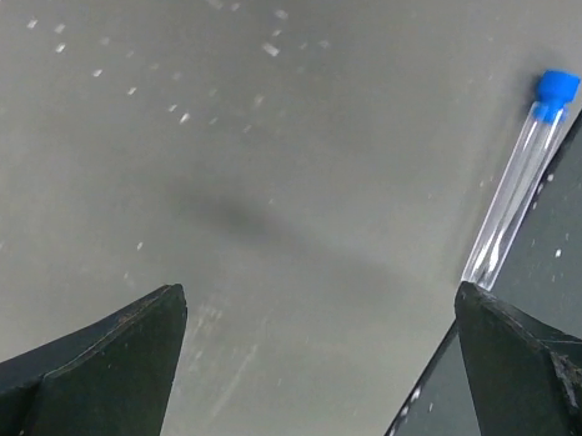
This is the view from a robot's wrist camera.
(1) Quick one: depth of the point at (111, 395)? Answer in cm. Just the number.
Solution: 10.0
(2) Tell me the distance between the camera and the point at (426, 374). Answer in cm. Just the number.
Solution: 20.5
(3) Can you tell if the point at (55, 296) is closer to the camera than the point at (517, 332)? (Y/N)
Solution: N
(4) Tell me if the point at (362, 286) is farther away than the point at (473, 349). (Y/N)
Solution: Y
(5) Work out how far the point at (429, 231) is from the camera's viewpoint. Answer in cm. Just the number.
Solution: 19.3
